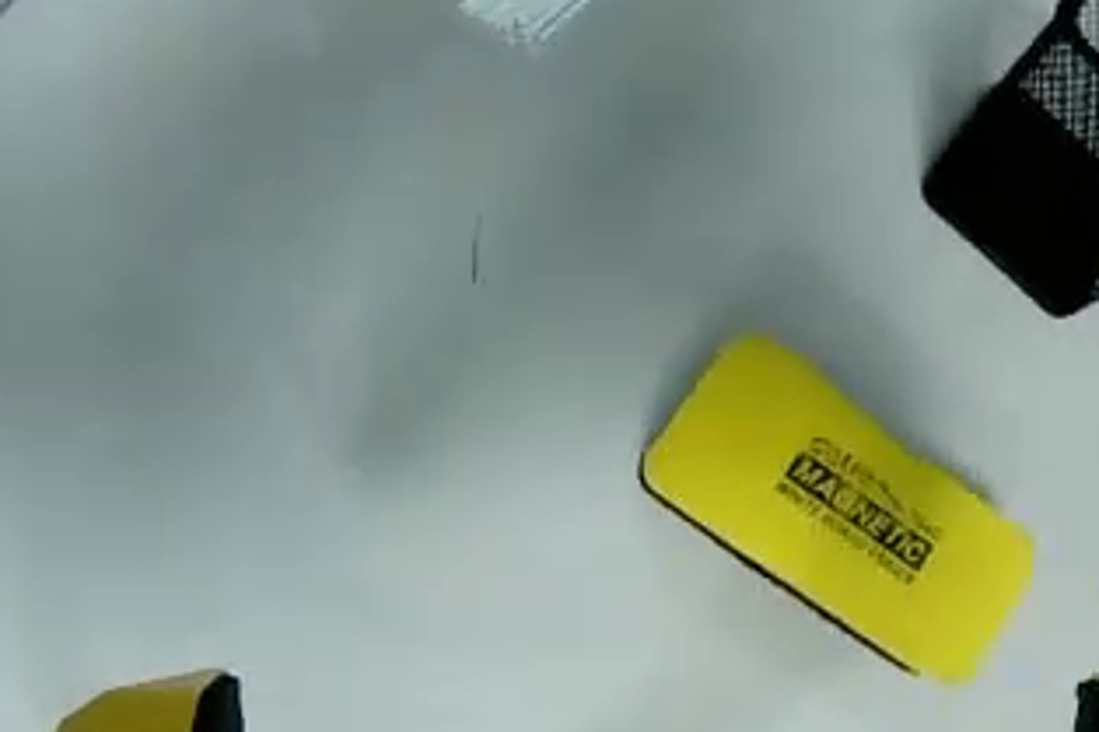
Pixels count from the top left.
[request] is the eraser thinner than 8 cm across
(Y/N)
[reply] Y.
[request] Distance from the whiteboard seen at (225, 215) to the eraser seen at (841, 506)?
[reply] 21.3 cm.
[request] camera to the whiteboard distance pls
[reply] 21.4 cm.
